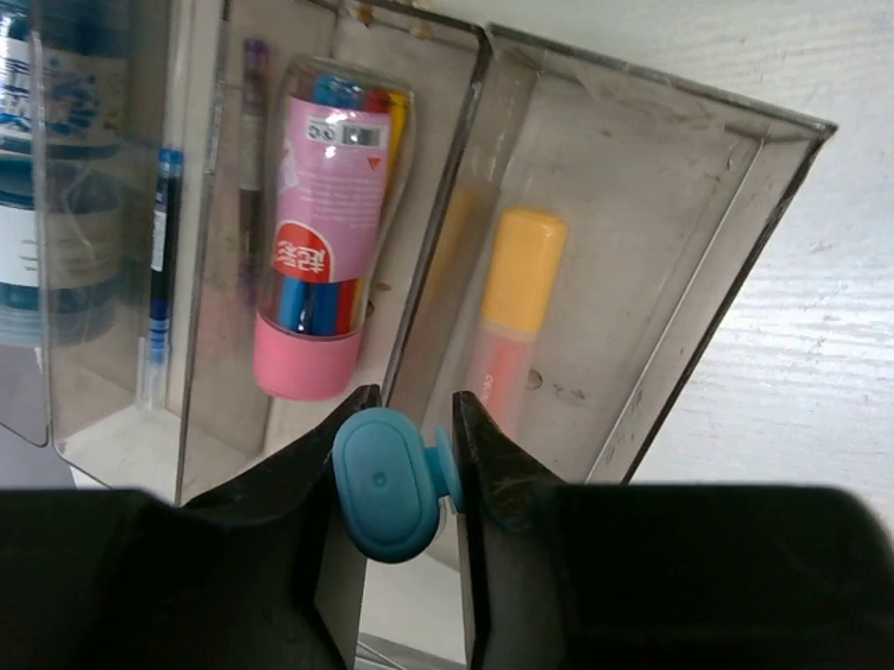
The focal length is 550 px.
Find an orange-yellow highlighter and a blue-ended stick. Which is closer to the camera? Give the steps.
Orange-yellow highlighter: at (516, 321), depth ≈ 20.0 cm
Blue-ended stick: at (384, 489), depth ≈ 9.2 cm
Comparison: 9.2 < 20.0
Closer to the camera: blue-ended stick
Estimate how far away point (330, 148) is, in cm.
17.4
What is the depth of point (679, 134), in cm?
17.7
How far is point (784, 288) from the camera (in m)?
0.18
